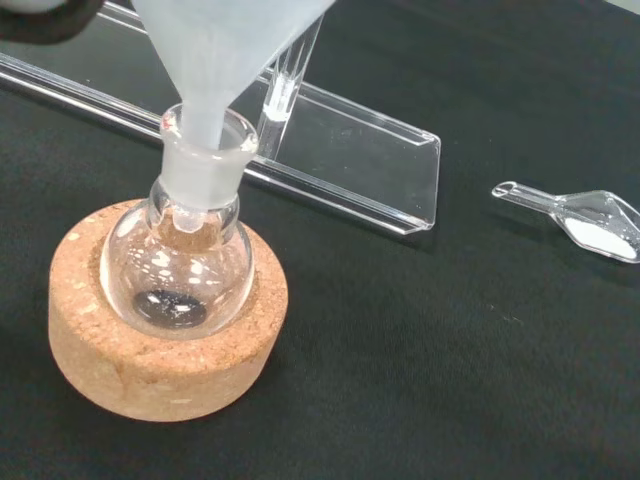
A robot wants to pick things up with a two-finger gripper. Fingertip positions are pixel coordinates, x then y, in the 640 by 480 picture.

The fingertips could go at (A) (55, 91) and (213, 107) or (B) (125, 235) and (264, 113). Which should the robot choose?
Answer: B

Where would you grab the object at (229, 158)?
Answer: [[71, 130], [319, 190]]

